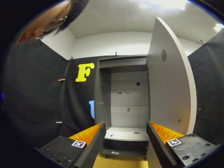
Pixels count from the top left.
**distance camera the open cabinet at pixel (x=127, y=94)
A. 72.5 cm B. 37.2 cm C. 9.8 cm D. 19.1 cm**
A.

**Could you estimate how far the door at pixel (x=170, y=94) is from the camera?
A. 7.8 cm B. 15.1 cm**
B.

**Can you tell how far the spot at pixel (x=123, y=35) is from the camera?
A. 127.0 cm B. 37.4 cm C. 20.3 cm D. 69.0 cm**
A.

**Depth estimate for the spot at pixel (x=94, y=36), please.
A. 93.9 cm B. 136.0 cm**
B.

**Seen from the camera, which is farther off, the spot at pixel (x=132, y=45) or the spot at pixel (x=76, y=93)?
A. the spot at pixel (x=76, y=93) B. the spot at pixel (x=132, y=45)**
B.

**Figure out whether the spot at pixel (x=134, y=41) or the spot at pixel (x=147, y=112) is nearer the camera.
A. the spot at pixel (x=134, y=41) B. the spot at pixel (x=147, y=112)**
B.

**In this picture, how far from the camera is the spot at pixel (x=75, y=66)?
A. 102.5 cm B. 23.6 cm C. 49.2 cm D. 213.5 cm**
A.

